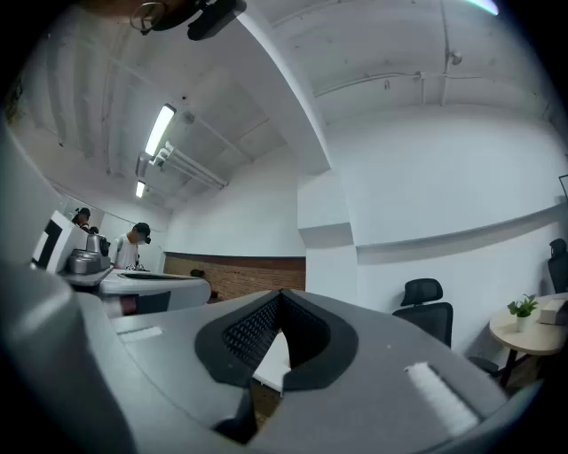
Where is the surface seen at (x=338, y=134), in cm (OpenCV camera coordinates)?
(69.4, -113.6, 143.5)

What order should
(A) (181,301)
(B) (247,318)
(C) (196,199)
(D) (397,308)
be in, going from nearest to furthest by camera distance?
(B) (247,318)
(A) (181,301)
(D) (397,308)
(C) (196,199)

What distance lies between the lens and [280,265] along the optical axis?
147.2 cm

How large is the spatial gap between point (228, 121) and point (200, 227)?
212.2 cm

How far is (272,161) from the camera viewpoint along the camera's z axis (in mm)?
1978

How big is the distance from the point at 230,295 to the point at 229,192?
1.757 metres

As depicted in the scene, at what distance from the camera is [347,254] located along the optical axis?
968 mm

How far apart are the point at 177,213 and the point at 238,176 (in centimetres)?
354.2

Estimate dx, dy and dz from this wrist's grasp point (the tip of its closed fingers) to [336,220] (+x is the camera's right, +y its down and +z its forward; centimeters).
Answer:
(39.8, -8.2, 83.7)

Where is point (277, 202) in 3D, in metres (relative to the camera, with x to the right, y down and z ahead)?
(-0.075, -0.267, 1.626)

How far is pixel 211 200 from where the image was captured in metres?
2.707

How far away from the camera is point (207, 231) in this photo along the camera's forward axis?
7.760ft

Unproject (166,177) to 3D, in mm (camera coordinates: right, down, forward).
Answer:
(-3138, -1251, 2816)

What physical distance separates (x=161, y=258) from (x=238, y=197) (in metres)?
4.516

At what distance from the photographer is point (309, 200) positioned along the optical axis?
1125 millimetres

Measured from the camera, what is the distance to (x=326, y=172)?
113.0 cm

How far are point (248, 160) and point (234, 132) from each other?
1.840 ft

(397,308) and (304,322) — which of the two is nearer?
(304,322)

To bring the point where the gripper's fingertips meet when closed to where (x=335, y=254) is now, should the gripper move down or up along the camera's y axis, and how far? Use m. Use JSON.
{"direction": "down", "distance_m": 0.185}

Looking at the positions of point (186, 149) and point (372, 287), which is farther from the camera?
point (186, 149)

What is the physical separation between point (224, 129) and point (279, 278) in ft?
7.400

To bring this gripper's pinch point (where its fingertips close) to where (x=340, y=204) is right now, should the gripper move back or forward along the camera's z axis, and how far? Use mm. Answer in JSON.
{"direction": "forward", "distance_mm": 861}

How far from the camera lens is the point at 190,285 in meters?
0.101

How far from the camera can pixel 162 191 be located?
3343 mm

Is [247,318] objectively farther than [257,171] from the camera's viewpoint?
No

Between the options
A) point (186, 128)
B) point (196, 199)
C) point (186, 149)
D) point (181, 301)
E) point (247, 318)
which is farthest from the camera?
point (196, 199)

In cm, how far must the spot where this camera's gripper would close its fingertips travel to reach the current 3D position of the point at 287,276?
138.5
